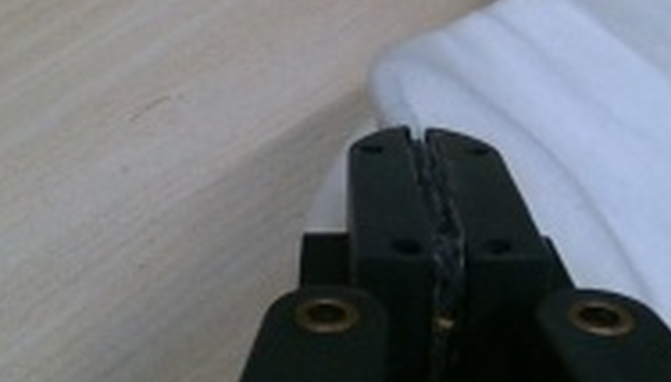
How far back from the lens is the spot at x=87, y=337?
around 13.9 cm
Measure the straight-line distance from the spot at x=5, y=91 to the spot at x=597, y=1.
around 12.9 cm
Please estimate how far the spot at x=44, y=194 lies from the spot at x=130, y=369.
around 3.9 cm
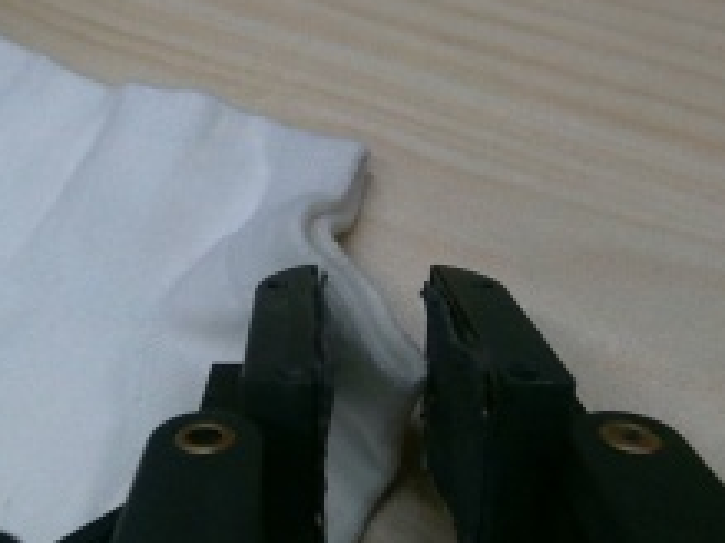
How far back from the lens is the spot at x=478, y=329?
around 8.1 cm
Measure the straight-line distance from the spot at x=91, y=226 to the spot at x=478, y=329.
around 7.7 cm
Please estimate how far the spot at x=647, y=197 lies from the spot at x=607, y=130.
around 1.6 cm
